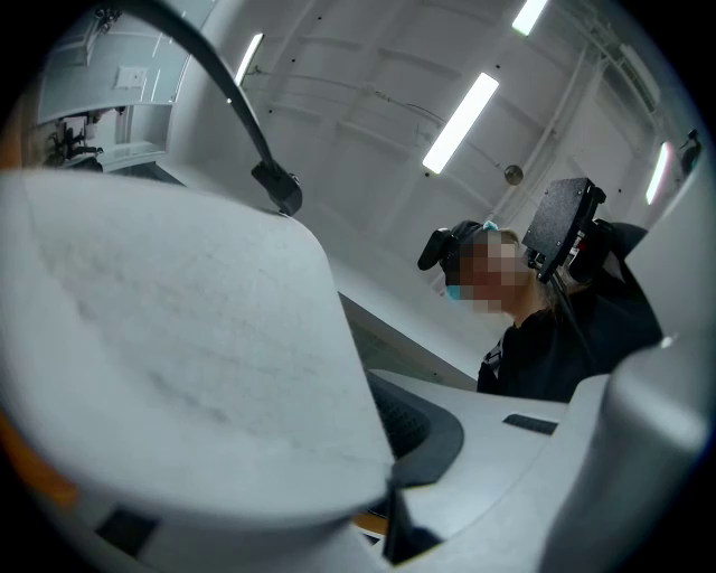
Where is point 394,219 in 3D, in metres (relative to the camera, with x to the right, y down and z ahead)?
(0.515, -0.935, 2.235)

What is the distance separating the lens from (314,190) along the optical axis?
2363 millimetres

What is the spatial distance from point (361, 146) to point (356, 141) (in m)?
0.107

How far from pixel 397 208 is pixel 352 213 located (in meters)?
0.651

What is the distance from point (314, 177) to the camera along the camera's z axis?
7.441ft

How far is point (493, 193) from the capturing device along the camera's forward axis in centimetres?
159.1

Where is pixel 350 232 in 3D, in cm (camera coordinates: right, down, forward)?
(-10.2, -83.2, 249.8)

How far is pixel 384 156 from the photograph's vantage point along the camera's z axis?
189.2 cm

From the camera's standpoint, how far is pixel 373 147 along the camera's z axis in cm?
187.2

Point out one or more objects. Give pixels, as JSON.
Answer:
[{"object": "shade", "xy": [168, 336]}]

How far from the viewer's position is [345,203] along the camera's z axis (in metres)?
2.335

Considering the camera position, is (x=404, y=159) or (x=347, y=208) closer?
(x=404, y=159)

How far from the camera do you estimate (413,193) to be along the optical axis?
2003mm

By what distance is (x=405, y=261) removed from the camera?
2.408 metres

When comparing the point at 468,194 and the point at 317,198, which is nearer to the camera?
the point at 468,194

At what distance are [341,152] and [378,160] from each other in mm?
549

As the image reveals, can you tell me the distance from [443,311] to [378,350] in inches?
62.36

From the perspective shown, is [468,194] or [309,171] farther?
[309,171]
